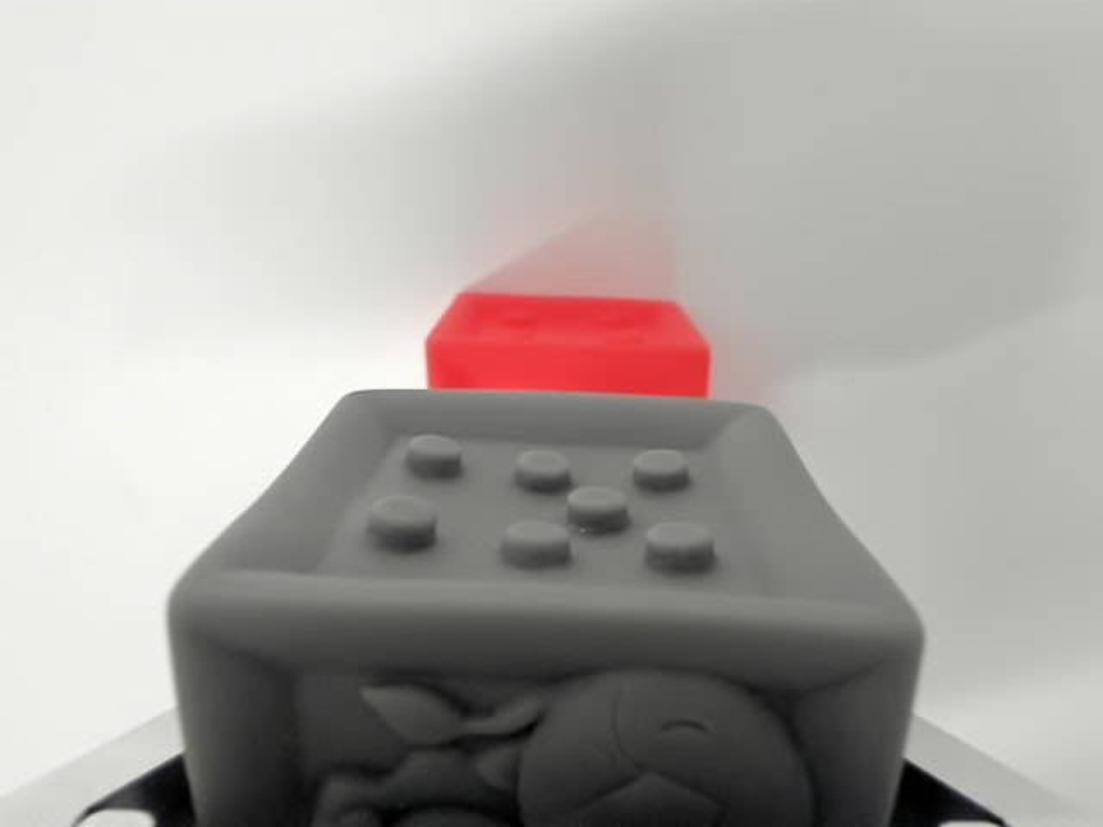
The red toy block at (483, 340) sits 6.6 in from the camera.
